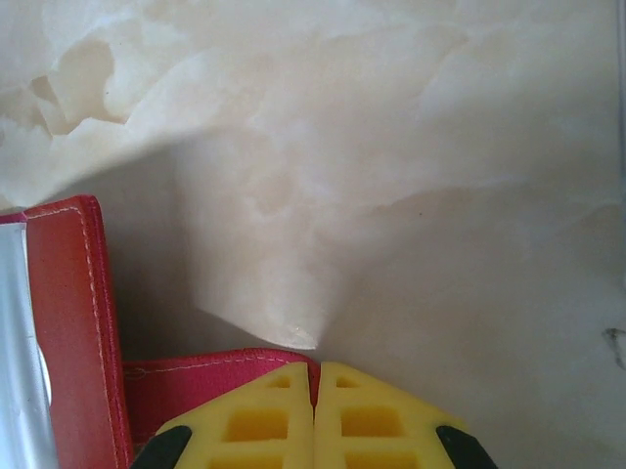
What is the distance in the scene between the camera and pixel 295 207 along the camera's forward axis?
94 millimetres

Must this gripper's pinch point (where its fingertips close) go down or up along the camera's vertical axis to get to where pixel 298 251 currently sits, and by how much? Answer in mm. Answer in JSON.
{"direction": "up", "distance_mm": 32}

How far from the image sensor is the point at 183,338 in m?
0.113

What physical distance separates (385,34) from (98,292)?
0.084 m

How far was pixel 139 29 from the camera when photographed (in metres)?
0.108

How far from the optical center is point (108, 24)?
11.3 cm

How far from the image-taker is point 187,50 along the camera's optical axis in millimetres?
102

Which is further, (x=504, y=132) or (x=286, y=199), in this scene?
(x=286, y=199)

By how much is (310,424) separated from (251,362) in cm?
3.9

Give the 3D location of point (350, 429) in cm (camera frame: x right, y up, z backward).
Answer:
(0.7, -3.6, -7.2)

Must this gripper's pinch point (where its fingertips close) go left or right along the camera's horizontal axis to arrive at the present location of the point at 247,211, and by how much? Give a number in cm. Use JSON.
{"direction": "left", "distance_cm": 1.7}

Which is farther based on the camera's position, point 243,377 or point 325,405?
point 243,377

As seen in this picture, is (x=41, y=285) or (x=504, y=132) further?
(x=41, y=285)

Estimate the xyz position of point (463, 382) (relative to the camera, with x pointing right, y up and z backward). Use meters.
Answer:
(0.032, -0.031, -0.082)

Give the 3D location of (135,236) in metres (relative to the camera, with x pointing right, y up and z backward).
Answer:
(-0.054, 0.001, -0.116)

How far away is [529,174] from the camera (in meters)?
0.073

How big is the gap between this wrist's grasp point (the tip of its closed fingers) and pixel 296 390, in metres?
0.018

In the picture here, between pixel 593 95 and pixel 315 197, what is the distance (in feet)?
0.187

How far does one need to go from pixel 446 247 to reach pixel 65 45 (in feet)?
0.430

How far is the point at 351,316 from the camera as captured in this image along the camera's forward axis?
91 mm

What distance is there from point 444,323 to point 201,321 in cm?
6.6

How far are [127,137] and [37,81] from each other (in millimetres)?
46

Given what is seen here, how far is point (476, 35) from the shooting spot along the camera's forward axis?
75 millimetres

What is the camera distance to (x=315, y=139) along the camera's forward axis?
0.090 metres

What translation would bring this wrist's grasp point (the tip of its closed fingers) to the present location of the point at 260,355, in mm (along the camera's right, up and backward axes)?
(-14, 5, -7)
